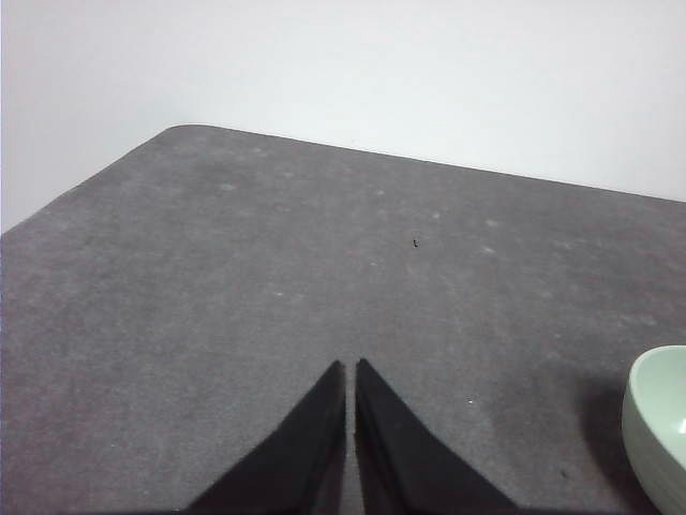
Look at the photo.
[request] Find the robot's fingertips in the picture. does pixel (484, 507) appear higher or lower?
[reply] lower
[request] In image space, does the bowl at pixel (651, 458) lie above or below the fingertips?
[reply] below
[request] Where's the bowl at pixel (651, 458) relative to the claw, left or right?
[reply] right
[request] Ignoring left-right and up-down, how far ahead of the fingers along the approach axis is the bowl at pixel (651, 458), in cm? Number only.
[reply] 8.3
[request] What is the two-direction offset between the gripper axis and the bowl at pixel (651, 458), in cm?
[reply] right by 14.5 and down by 10.3
